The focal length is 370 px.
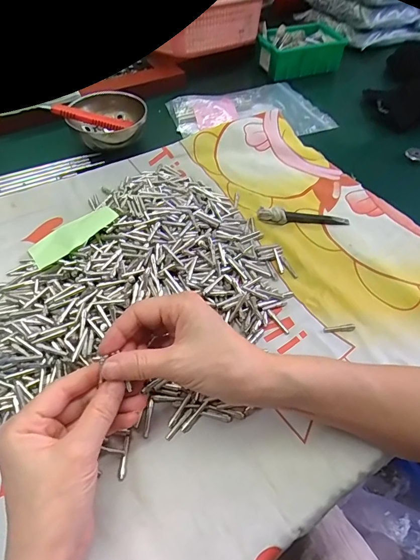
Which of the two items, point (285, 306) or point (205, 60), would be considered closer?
point (285, 306)

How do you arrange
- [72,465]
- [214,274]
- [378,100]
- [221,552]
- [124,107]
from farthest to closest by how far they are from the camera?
[378,100], [124,107], [214,274], [221,552], [72,465]

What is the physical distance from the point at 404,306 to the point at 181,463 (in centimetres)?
25.2

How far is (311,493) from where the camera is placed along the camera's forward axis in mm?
261

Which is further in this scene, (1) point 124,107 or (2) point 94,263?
(1) point 124,107

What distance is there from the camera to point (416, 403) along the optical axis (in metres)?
0.24

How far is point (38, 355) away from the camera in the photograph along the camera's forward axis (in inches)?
11.98

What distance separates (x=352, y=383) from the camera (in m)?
0.24

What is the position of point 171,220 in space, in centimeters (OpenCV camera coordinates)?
(-4.2, -6.4, 39.7)

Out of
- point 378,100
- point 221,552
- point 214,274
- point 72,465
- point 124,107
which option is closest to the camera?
point 72,465

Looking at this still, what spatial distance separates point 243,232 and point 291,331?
0.437 ft

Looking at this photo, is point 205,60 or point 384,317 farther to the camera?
point 205,60

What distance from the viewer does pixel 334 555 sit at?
0.43m

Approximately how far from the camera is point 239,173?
484 millimetres

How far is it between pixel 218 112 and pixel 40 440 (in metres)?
0.50

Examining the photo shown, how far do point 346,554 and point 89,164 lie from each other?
1.918 feet

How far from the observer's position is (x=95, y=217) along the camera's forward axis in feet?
1.27

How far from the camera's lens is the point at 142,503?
256 millimetres

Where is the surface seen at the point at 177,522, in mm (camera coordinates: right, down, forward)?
(-22, 165, 248)

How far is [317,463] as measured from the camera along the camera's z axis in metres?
0.27

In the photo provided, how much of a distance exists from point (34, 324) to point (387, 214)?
15.90 inches

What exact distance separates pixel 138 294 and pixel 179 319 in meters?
0.10

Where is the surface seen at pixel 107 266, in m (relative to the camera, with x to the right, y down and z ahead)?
(-0.097, -0.013, 0.347)
